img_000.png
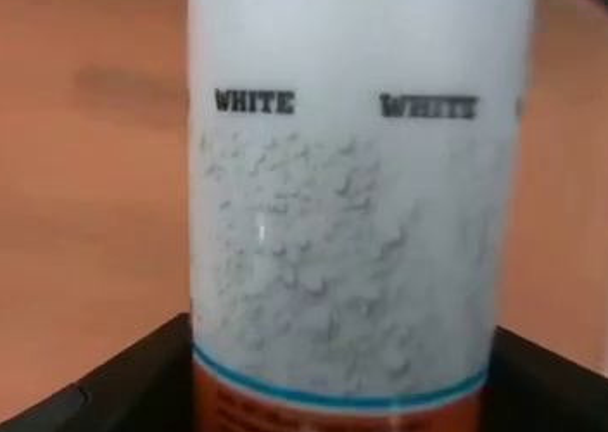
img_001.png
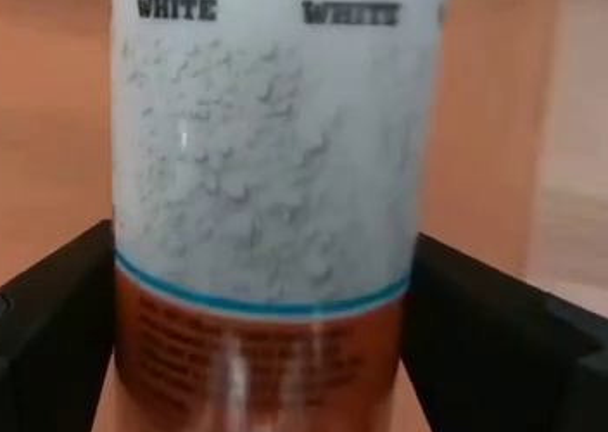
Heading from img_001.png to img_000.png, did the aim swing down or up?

Up.

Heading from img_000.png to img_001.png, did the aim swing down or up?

Down.

